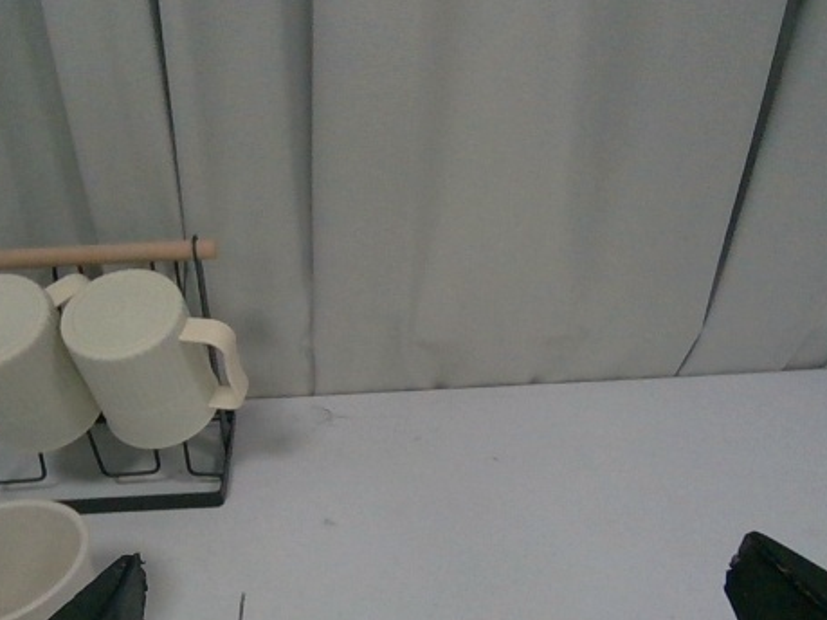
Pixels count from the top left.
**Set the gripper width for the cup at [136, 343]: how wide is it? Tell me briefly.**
Close to 8.5 cm.

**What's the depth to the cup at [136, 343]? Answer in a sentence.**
That's 41.5 cm.

